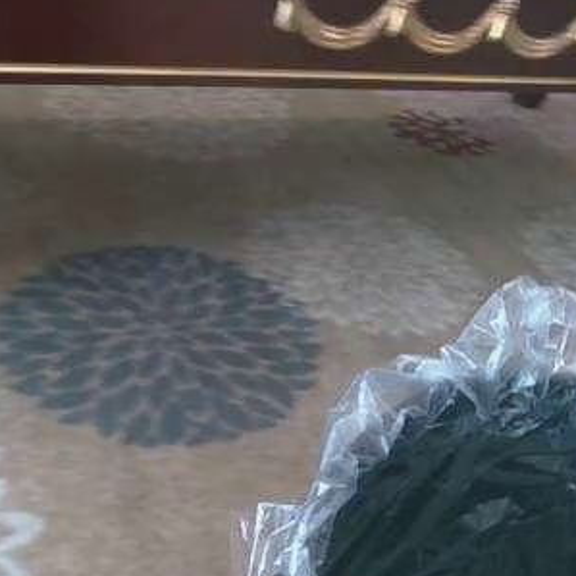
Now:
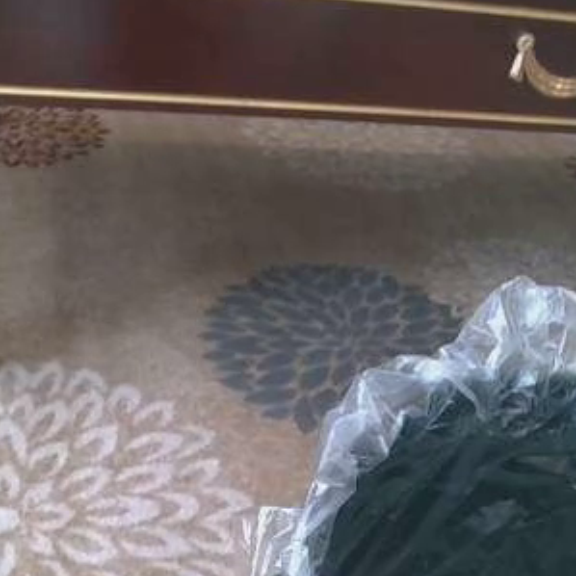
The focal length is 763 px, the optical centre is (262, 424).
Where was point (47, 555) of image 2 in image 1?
out of view
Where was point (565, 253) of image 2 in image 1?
[388, 215]
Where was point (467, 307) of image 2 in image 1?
[289, 279]
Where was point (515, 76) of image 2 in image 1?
[284, 25]
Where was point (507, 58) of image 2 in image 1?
[271, 7]
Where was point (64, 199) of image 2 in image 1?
out of view
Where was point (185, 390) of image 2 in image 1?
out of view
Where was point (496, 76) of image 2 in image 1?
[263, 27]
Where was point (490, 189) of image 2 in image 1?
[311, 153]
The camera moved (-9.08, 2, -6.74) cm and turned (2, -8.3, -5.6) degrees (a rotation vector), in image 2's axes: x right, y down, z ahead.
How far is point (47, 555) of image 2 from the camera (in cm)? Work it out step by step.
Match in image 1: out of view, so can't triangulate
Estimated depth: about 66.3 cm
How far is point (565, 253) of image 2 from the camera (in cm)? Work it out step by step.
Match in image 1: (388, 215)
Lens distortion: small
Without the rotation = (388, 215) rotated by (-2, 8.3, 5.6) degrees = (523, 255)
Shift in x = 523 - 565 = -42 px
Pixels from centre = 523 - 262 = 261 px
Depth = (focal length * move right - pixels from centre * move ahead) / shift = (763 * (-9.08) - 261 * (-6.74)) / (-42) = (-6928.04 - (-1759.14)) / (-42) = -5168.9 / (-42) = 123.1 cm
